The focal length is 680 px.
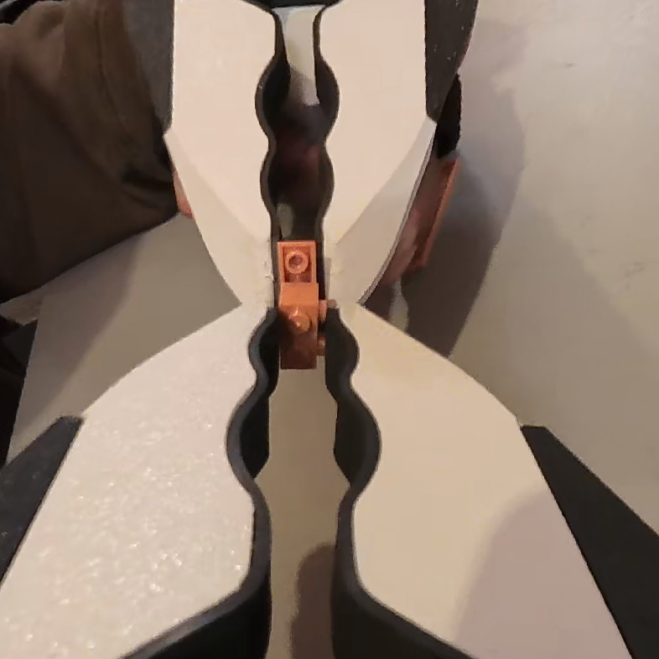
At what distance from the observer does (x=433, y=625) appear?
0.068 metres

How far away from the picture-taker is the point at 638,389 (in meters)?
0.185

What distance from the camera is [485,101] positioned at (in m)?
0.275

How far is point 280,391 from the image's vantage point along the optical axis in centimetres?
24.8

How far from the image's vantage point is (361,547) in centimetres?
7.6

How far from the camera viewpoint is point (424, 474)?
0.087 m

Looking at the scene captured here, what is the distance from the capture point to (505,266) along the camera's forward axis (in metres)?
0.228

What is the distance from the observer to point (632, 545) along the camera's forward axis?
0.078m

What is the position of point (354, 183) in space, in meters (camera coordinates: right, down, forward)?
(0.005, -0.033, 0.156)

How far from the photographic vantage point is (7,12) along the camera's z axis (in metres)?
0.457
